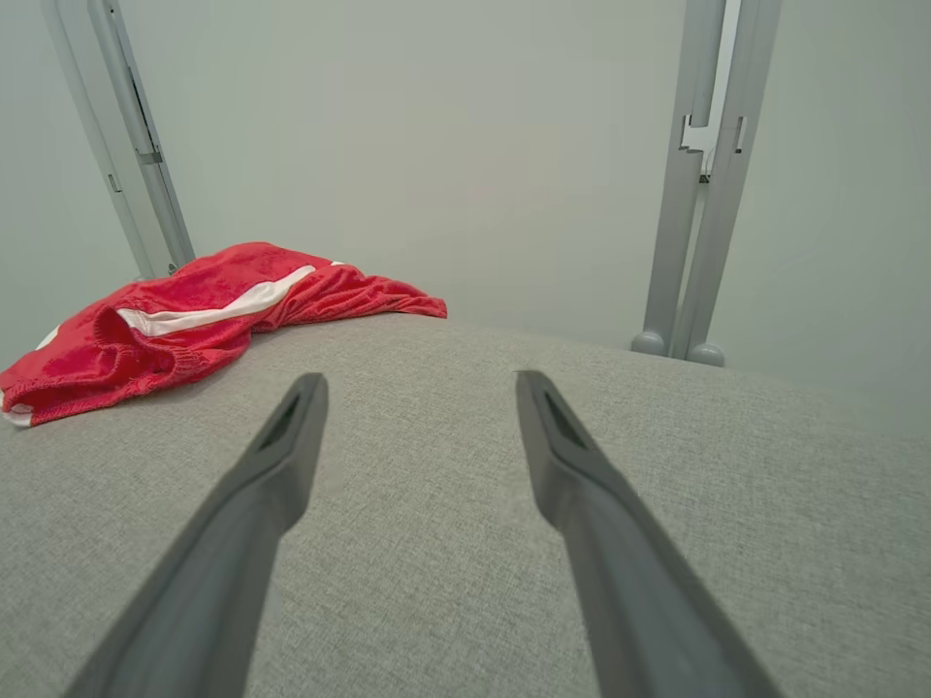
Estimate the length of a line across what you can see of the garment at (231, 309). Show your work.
Actual size ≈ 33.2 cm
Endpoints: (7, 369), (364, 274)
Size in pixels = √((364 - 7)² + (369 - 274)²) = 369 px
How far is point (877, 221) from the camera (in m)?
0.456
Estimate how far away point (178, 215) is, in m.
1.088
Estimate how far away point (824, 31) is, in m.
0.418
